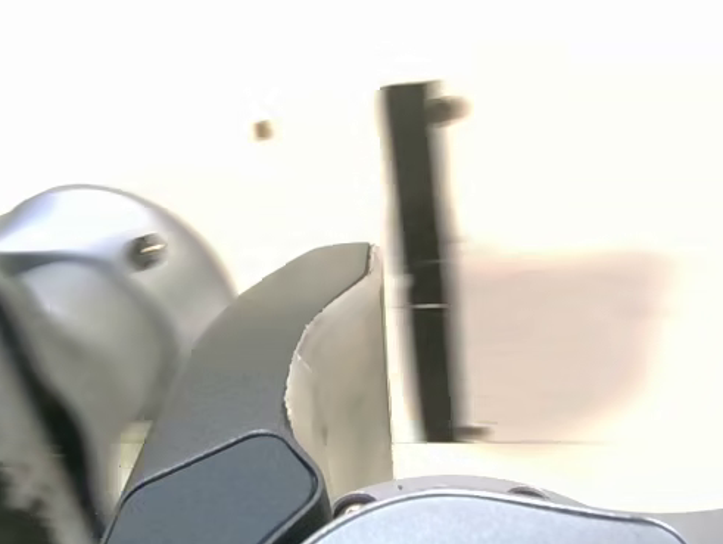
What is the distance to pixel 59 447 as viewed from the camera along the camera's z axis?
6.19 inches

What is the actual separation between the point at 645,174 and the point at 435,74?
7.7cm

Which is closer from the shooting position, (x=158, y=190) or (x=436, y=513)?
(x=436, y=513)

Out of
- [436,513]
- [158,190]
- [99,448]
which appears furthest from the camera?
[158,190]

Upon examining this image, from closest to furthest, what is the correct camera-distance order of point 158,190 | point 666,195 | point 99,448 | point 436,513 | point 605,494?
point 436,513 → point 99,448 → point 666,195 → point 158,190 → point 605,494

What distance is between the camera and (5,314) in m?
0.142

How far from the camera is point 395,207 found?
8.10 inches

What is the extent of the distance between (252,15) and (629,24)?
4.53 inches

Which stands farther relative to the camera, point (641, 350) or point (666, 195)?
point (641, 350)

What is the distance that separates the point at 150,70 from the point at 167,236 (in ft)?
0.185

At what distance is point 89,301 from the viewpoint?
0.629 ft

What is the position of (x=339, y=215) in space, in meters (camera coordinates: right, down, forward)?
(-0.008, -0.020, 0.210)

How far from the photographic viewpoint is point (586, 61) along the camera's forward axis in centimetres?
17.7

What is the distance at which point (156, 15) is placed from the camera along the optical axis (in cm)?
19.0

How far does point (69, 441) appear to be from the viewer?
0.161 meters

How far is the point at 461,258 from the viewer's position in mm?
211

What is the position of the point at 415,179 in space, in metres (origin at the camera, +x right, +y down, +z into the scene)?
(0.019, -0.032, 0.200)

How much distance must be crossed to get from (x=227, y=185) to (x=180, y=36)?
5.0 cm

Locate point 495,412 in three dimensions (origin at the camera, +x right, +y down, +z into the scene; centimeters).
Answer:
(5.7, 5.9, 23.8)

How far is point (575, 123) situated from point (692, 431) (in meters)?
0.139

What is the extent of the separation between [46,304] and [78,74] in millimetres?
80

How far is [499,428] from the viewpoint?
242 mm

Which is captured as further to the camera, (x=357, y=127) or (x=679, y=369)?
(x=679, y=369)
